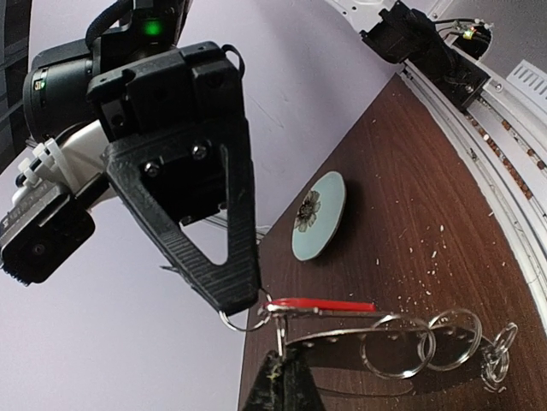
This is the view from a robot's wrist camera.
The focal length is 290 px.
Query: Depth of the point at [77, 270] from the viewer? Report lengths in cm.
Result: Close to 64.6 cm.
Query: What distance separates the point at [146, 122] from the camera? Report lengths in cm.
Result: I'd estimate 11.0 cm.
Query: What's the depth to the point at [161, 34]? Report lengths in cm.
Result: 17.2 cm from the camera.
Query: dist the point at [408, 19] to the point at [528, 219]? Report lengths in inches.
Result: The distance is about 11.1 in.
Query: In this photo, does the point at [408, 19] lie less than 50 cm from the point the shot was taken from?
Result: Yep
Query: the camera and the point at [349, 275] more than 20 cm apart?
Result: Yep
